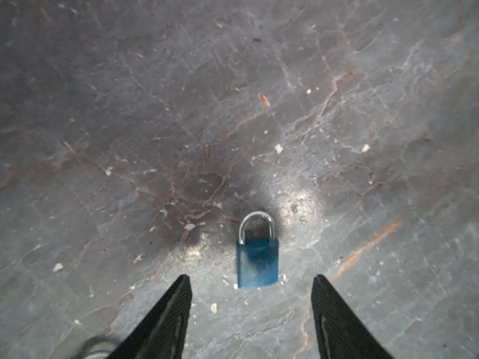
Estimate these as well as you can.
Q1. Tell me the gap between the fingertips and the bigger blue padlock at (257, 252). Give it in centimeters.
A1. It measures 2.0 cm.

